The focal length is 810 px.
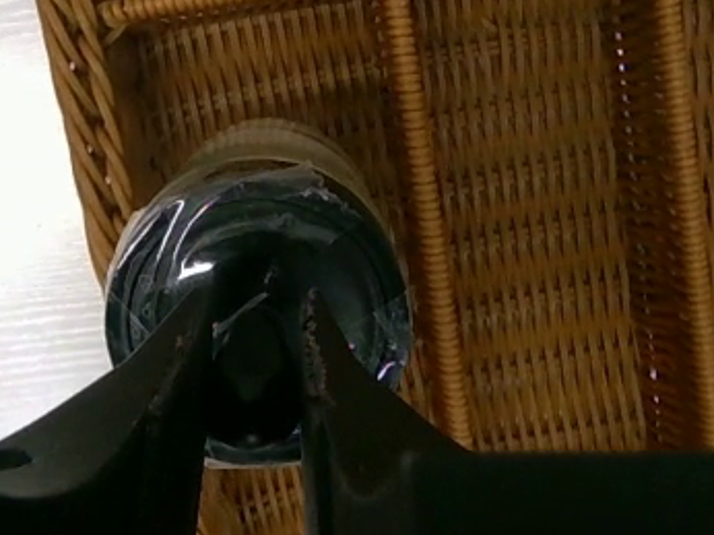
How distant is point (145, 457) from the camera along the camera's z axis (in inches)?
2.93

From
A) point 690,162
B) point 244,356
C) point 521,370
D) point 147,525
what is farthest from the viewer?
point 521,370

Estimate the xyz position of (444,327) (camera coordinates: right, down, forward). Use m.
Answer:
(0.027, 0.019, 0.265)

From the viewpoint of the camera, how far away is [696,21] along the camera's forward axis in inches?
12.01

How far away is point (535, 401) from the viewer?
333mm

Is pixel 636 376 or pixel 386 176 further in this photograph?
pixel 636 376

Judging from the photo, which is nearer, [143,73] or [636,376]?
[143,73]

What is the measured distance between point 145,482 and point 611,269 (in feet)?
0.916

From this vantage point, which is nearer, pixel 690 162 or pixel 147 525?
pixel 147 525

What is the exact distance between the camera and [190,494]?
0.328 feet

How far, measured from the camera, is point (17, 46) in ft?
0.941

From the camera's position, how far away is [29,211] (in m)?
0.302

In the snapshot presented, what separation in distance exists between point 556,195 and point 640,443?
10.8 centimetres

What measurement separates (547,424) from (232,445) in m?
0.224

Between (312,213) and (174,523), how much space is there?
0.266 feet

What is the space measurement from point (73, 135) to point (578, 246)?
7.54 inches

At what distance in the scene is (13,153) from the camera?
29.6 cm

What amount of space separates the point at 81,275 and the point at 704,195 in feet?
0.798

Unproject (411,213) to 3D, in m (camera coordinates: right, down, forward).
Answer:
(0.017, -0.018, 0.265)

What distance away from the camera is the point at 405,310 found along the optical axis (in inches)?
6.50

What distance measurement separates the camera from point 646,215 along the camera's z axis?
0.979 ft

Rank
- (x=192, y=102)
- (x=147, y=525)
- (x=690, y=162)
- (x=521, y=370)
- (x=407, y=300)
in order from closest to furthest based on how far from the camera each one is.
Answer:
(x=147, y=525) → (x=407, y=300) → (x=690, y=162) → (x=192, y=102) → (x=521, y=370)

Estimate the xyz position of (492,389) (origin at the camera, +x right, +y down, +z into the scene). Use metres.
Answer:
(0.053, 0.047, 0.329)
